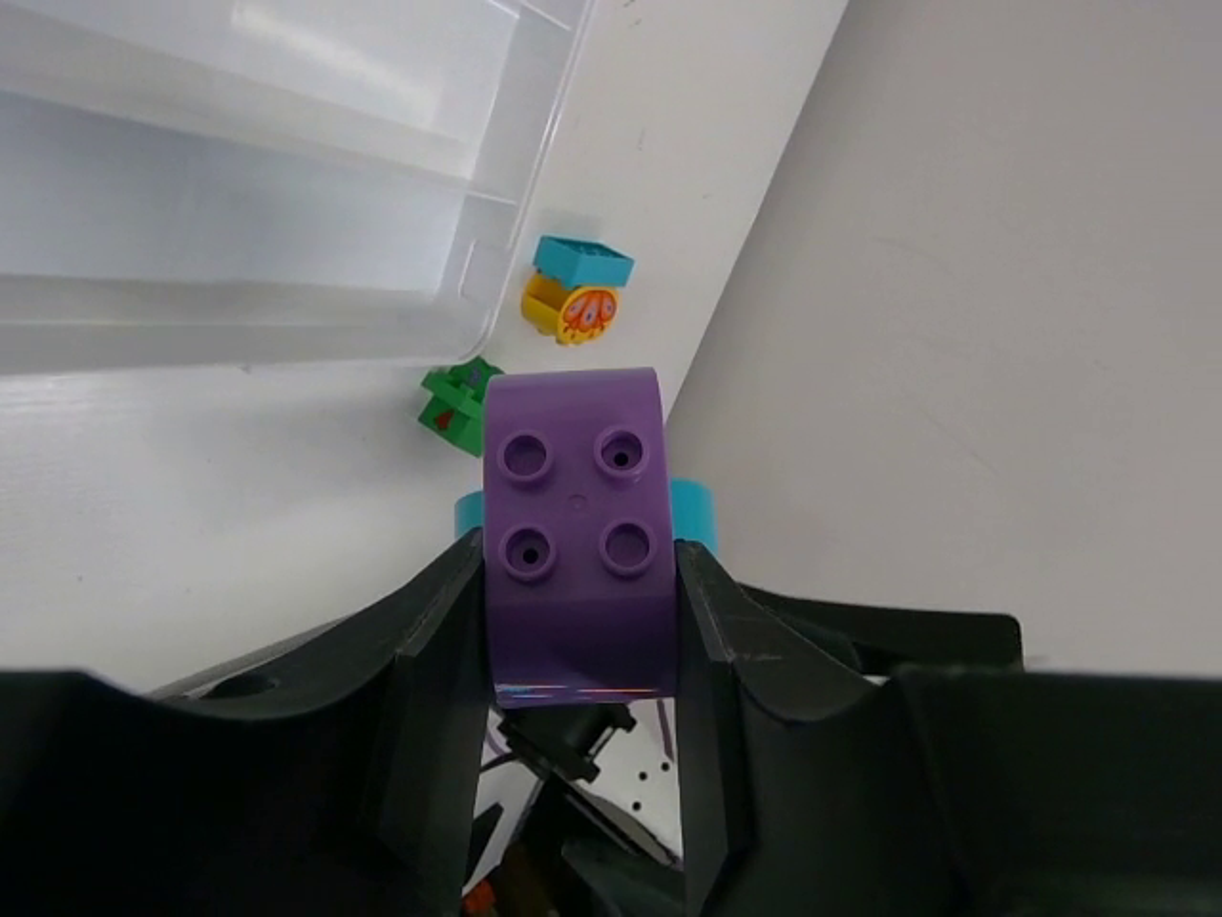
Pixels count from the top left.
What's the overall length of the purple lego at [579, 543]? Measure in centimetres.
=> close to 5.9 centimetres
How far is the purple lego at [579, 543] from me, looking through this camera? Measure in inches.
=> 5.0 inches or so.
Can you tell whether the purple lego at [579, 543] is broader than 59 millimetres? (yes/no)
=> No.
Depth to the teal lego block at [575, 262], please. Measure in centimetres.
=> 44.5 centimetres or so.
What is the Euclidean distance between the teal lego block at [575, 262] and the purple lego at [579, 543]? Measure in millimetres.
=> approx 345 millimetres
